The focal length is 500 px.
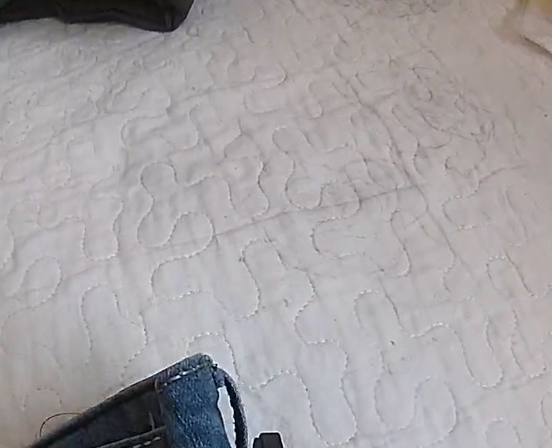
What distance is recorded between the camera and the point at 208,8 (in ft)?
0.971

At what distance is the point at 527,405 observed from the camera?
17.5 centimetres

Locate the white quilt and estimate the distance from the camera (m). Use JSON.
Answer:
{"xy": [285, 212], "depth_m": 0.220}

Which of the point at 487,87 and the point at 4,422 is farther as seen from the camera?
the point at 487,87

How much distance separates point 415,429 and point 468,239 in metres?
0.089

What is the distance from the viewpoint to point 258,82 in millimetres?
260

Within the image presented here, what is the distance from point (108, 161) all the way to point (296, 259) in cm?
10.5

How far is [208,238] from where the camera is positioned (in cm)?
21.3

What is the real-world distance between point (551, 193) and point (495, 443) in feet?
0.431

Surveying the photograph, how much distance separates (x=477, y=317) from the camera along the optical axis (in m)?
0.195

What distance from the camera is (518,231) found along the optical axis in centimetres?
21.7

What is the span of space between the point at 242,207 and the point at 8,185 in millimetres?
122

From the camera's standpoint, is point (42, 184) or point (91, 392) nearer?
point (91, 392)

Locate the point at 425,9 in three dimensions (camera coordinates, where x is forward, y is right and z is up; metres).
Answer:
(0.301, 0.101, 0.145)

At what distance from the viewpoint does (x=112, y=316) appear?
195 mm

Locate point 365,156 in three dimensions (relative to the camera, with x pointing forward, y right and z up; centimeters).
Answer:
(23.6, 4.3, 3.3)

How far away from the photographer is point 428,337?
0.191 meters

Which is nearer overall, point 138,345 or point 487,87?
point 138,345
